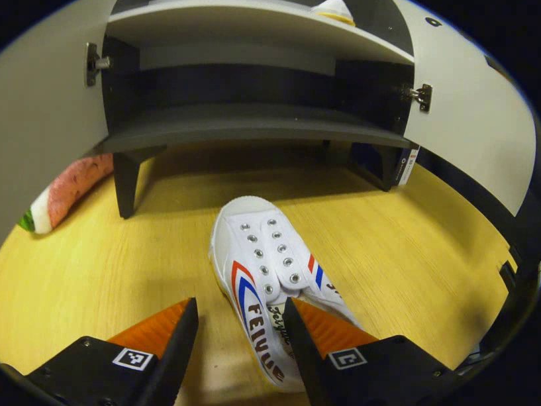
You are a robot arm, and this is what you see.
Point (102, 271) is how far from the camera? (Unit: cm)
about 15.9 cm
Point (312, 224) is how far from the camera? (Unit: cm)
about 26.2 cm
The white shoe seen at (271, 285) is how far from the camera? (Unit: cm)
about 15.1 cm
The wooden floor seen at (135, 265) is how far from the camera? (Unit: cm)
about 17.8 cm
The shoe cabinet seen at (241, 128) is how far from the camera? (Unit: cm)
about 19.6 cm
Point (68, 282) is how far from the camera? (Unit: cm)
about 13.2 cm
